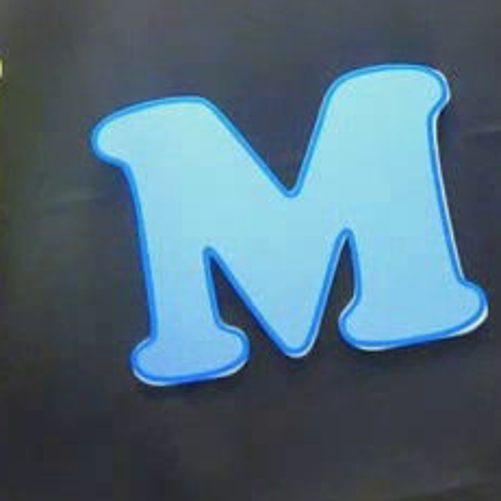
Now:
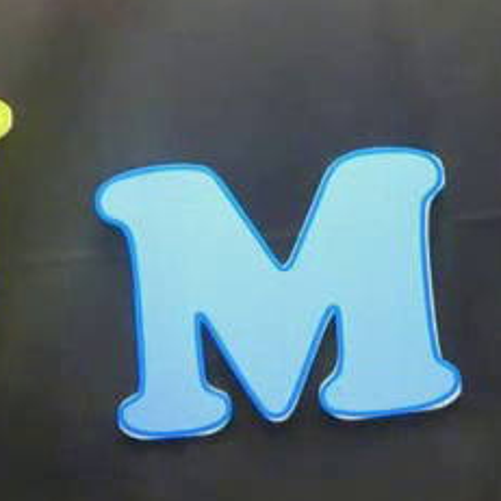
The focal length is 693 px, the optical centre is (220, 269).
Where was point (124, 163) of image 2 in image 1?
[119, 102]
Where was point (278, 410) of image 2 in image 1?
[298, 345]
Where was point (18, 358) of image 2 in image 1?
[24, 310]
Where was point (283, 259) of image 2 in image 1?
[289, 185]
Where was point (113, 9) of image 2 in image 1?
out of view
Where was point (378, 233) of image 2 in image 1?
[386, 151]
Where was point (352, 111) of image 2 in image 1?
[348, 34]
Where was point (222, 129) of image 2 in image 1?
[215, 61]
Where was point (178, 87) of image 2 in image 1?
[167, 23]
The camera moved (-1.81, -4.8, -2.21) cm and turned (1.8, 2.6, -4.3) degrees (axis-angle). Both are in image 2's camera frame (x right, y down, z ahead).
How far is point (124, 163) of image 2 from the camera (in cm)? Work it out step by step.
In image 1: (119, 102)
Lens distortion: too large to triangulate
Estimated depth: about 61.6 cm
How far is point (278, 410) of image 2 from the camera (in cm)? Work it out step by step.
In image 1: (298, 345)
Lens distortion: too large to triangulate
Estimated depth: about 61.5 cm
